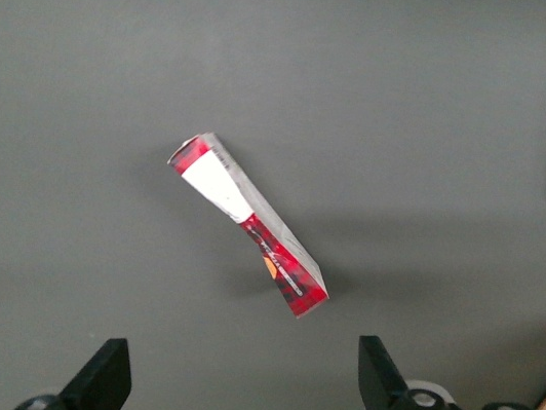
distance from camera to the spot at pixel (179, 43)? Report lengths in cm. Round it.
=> 46cm
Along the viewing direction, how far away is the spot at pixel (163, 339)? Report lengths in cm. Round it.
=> 54cm
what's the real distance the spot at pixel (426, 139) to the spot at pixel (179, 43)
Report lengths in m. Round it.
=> 0.31m
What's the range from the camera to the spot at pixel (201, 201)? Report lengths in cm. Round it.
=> 50cm
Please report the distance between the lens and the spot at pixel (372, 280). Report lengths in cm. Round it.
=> 51cm
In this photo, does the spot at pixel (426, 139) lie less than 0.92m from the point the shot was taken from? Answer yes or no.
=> yes
